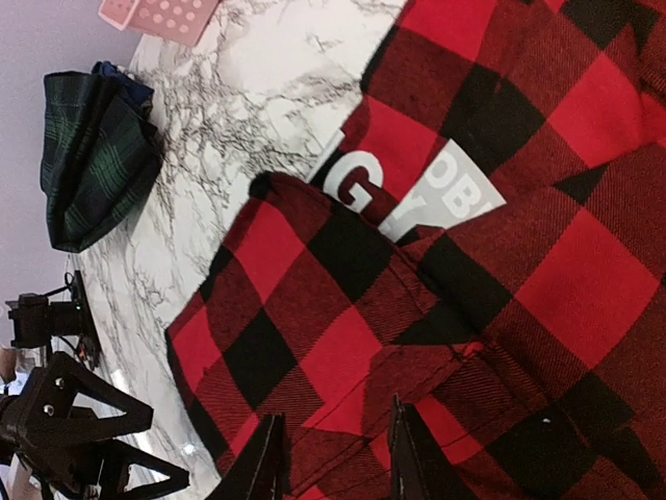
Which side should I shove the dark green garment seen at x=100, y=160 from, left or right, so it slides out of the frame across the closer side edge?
right
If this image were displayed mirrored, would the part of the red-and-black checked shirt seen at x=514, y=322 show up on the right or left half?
left
